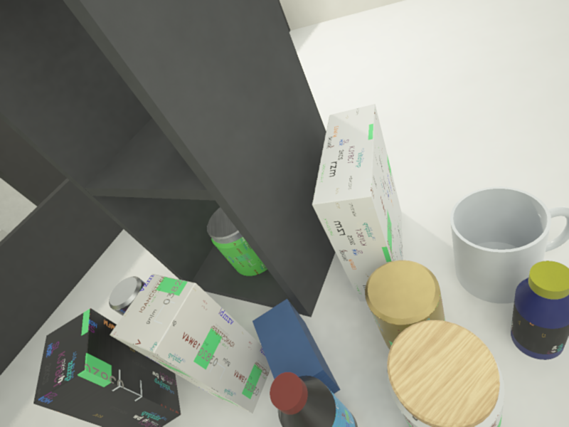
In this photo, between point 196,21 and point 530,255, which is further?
point 530,255

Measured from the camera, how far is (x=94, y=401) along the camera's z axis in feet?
1.28

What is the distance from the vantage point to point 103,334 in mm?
416

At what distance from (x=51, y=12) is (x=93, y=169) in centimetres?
18.9

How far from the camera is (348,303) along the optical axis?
0.48 metres

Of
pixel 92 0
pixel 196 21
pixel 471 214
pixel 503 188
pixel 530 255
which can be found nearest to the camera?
pixel 92 0

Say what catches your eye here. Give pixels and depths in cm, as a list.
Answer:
- can [402, 297]: 34.2 cm
- block [291, 345]: 40.0 cm
- box [358, 196]: 32.8 cm
- jar [444, 377]: 25.5 cm

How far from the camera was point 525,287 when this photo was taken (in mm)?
311

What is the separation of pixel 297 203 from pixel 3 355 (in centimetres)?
67.9

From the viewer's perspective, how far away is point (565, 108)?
1.851 feet

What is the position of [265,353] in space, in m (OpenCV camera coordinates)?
(-0.022, 0.166, 0.407)

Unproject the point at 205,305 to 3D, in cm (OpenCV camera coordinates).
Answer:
(-8.2, 9.5, 35.4)

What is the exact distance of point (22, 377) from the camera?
0.64m

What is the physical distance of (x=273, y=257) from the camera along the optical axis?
403 mm

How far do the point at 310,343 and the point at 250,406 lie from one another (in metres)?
0.12

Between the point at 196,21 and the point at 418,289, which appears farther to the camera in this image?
the point at 418,289

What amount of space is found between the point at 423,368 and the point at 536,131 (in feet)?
1.61

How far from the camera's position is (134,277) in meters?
0.49
